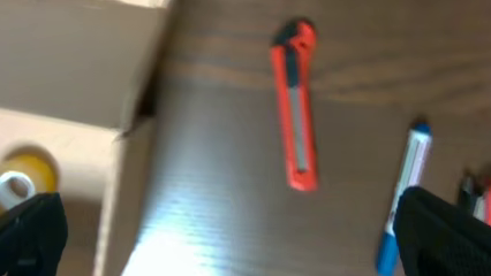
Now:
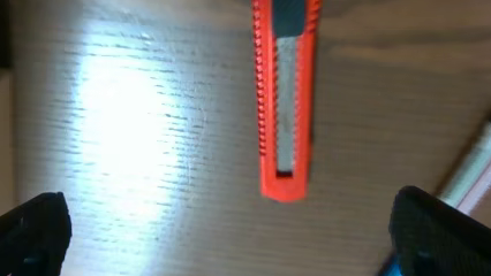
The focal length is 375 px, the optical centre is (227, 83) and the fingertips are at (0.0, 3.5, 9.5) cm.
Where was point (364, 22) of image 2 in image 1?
[331, 81]
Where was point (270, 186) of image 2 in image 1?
[294, 179]
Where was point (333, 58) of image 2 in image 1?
[318, 101]
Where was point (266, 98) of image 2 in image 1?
[287, 124]
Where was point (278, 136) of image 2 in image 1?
[296, 146]
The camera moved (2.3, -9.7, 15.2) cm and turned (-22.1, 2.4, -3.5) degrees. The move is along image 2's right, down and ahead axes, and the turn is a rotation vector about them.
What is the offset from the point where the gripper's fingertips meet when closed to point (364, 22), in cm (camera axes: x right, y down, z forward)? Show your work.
In image 1: (331, 81)
Lens distortion: small
Without the rotation = (331, 81) rotated by (22.1, -2.4, 3.5) degrees = (326, -64)
Parallax in y = -64 - 22 = -86 px
Pixels from centre = -64 - 83 = -147 px
Depth = (focal length · move down - pixels from centre · move ahead) / parallax = (375 · (-9.7) - (-147) · 15.2) / (-86) = (-3637.5 - (-2234.4)) / (-86) = -1403.1 / (-86) = 16.3 cm
Right of the camera = (x - centre x) · depth / focal length = (364 - 227) · 16.3 / 375 = 6.0 cm
Down from the camera = (y - centre y) · depth / focal length = (22 - 83) · 16.3 / 375 = -2.7 cm
Offset = (right, down, depth) - fingertips = (6.0, -2.7, 16.3) - (0.0, 3.5, 9.5) = (6.0, -6.2, 6.8) cm
Would closing now pinch that exact spot? no
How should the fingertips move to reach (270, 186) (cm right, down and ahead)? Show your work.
In image 1: (294, 179)
Lens distortion: small
Without the rotation = (294, 179) rotated by (22.1, -2.4, 3.5) degrees = (275, 35)
Parallax in y = 35 - 186 = -151 px
Pixels from centre = 35 - 83 = -48 px
Depth = (focal length · move down - pixels from centre · move ahead) / parallax = (375 · (-9.7) - (-48) · 15.2) / (-151) = (-3637.5 - (-729.6)) / (-151) = -2907.9 / (-151) = 19.3 cm
Right of the camera = (x - centre x) · depth / focal length = (270 - 227) · 19.3 / 375 = 2.2 cm
Down from the camera = (y - centre y) · depth / focal length = (186 - 83) · 19.3 / 375 = 5.3 cm
Offset = (right, down, depth) - fingertips = (2.2, 5.3, 19.3) - (0.0, 3.5, 9.5) = (2.2, 1.8, 9.8) cm
Would closing now pinch that exact spot? no
